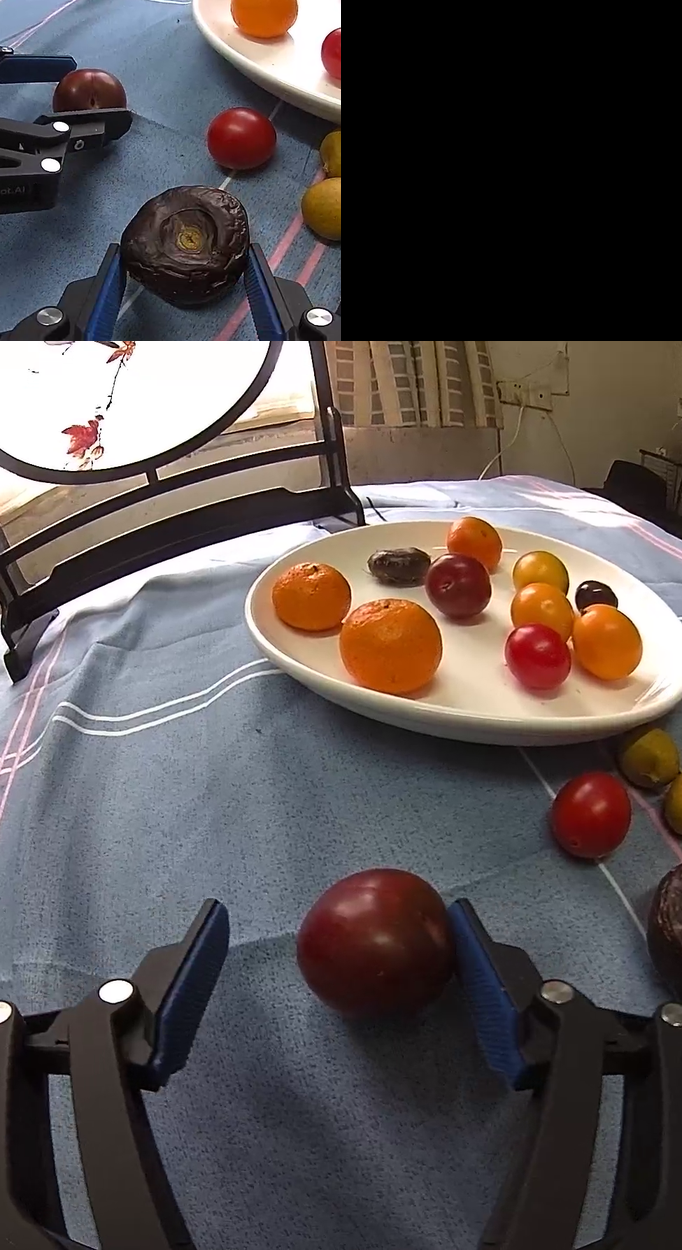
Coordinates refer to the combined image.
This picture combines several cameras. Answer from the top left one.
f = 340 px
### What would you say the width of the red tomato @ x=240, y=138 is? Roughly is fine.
3 cm.

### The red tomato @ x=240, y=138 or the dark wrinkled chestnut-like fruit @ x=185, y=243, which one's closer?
The dark wrinkled chestnut-like fruit.

